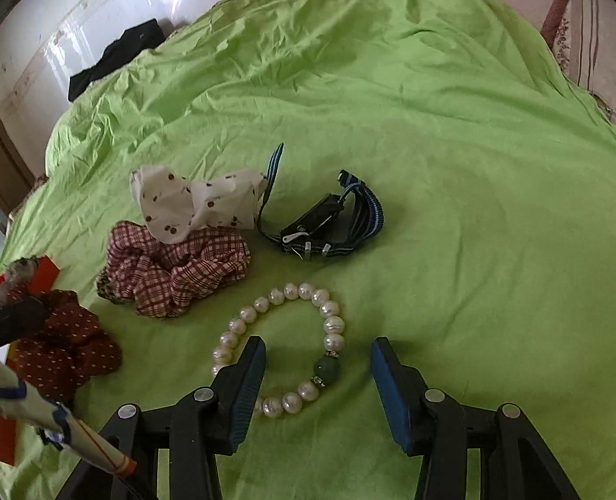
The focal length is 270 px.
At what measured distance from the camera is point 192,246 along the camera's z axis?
0.14m

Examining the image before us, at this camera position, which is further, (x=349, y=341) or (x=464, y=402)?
(x=349, y=341)

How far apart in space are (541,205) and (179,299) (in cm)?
23.6

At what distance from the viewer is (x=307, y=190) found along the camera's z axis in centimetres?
19.1

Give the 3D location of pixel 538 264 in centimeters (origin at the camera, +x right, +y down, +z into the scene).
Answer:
(12.5, 0.4, 10.7)

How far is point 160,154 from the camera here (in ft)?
1.03

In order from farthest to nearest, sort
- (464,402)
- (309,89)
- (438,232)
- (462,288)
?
(309,89) > (438,232) > (462,288) > (464,402)

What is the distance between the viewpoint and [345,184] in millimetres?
171

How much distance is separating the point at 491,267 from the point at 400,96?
21.9cm

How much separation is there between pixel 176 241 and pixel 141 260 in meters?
0.03

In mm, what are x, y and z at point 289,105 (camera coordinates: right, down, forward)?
(-24, -178, 296)

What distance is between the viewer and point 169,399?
0.11m

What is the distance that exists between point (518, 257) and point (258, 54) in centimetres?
39.4

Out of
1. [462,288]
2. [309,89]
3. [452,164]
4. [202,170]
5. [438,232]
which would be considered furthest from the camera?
[309,89]

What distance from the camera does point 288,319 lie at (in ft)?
0.43

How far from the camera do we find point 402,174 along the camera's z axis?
0.18m

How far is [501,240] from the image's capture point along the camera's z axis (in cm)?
12.3

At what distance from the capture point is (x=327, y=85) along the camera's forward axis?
30.0cm

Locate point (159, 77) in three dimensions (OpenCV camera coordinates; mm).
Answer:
(-254, -302, 338)

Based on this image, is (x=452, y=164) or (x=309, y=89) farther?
(x=309, y=89)

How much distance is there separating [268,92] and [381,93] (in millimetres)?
148

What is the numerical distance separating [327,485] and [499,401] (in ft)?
0.26
